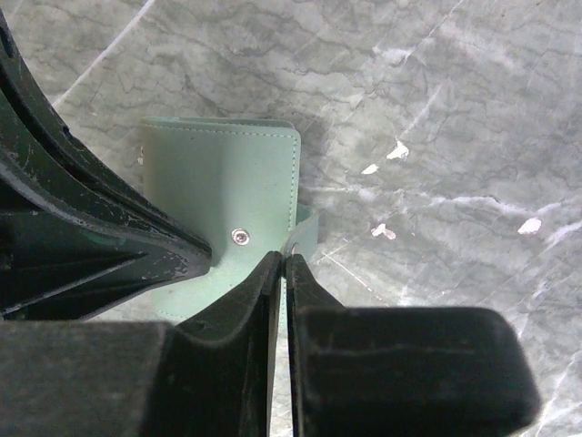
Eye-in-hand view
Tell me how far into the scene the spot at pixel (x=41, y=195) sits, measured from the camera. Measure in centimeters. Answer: Depth: 9.0 centimeters.
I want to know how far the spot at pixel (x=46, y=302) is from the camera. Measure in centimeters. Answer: The depth is 13.5 centimeters.
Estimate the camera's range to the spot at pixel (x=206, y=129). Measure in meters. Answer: It's about 0.158 meters away.
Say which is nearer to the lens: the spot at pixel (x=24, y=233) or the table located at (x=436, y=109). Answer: I'd say the spot at pixel (x=24, y=233).
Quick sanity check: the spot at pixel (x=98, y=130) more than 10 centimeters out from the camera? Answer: Yes
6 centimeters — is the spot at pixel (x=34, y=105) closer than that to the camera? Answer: No
